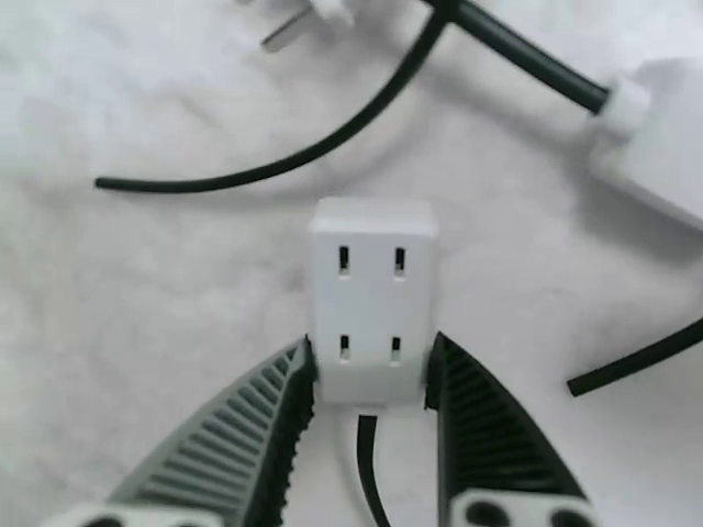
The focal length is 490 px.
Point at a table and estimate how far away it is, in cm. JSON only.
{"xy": [133, 329], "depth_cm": 15.0}
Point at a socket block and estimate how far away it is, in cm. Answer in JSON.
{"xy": [371, 296], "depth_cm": 10.6}
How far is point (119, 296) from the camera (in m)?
0.15
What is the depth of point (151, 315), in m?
0.15
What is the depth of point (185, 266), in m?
0.14
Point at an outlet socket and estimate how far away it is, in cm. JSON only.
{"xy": [371, 264], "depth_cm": 10.3}
